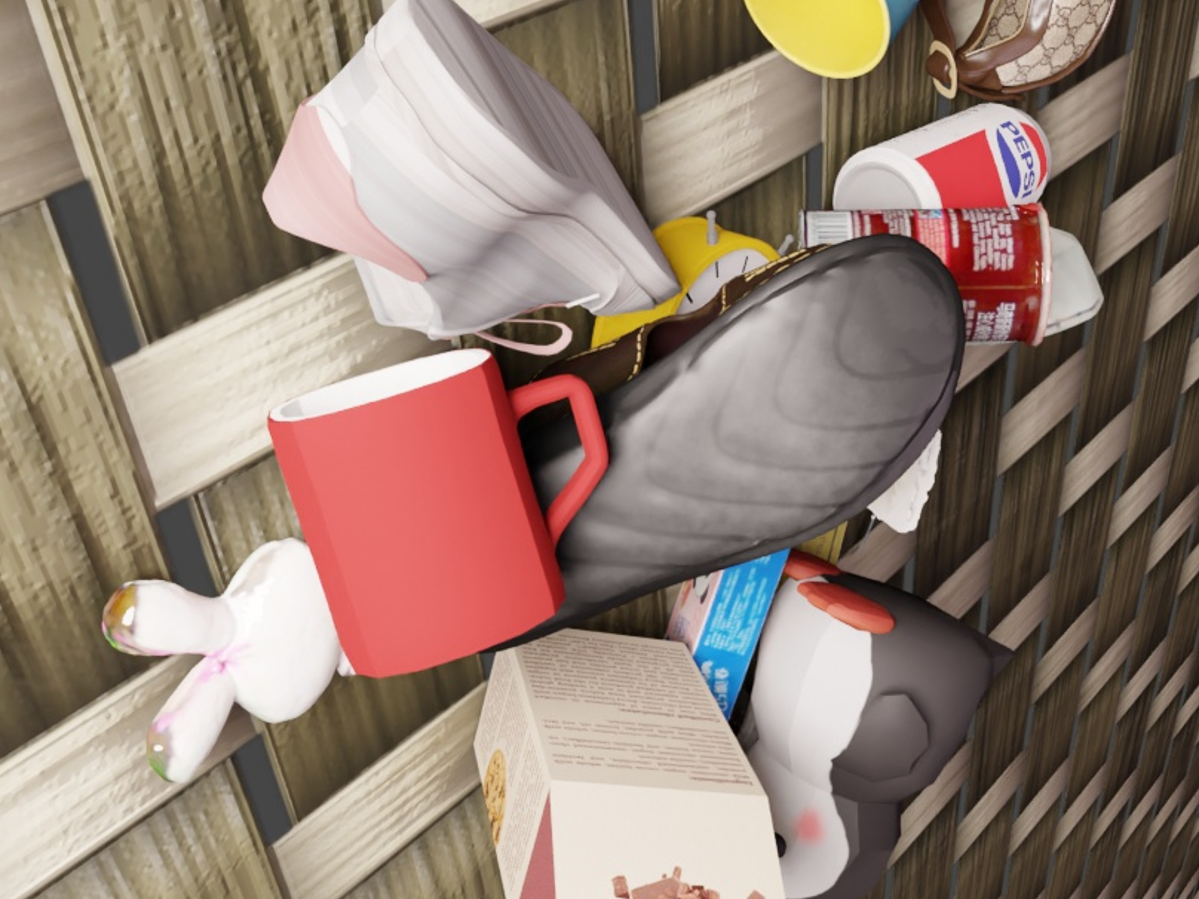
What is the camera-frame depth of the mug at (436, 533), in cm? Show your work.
Edge pixels: (307, 548), (608, 447)
Real size parallel to the image plane: about 11.8 cm
Size in pixels = sqrt((608 - 307)^2 + (548 - 447)^2) = 317 px
Focal length: about 1360 px
Depth = focal length * real size / size in pixels = 1360 * 11.8 / 317 = 50.6 cm
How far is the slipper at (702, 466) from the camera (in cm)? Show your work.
Edge pixels: (498, 647), (939, 260)
Real size parallel to the image plane: about 24.9 cm
Size in pixels = sqrt((939 - 498)^2 + (647 - 260)^2) = 587 px
Depth = focal length * real size / size in pixels = 1360 * 24.9 / 587 = 57.7 cm
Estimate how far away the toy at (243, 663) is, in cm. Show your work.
Edge pixels: (108, 641), (316, 567)
Real size parallel to the image plane: about 8.5 cm
Size in pixels = sqrt((316 - 108)^2 + (641 - 567)^2) = 221 px
Depth = focal length * real size / size in pixels = 1360 * 8.5 / 221 = 52.3 cm
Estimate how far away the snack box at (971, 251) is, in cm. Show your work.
Edge pixels: (802, 245), (1050, 237)
Real size parallel to the image plane: about 12.4 cm
Size in pixels = sqrt((1050 - 802)^2 + (245 - 237)^2) = 248 px
Depth = focal length * real size / size in pixels = 1360 * 12.4 / 248 = 68.0 cm
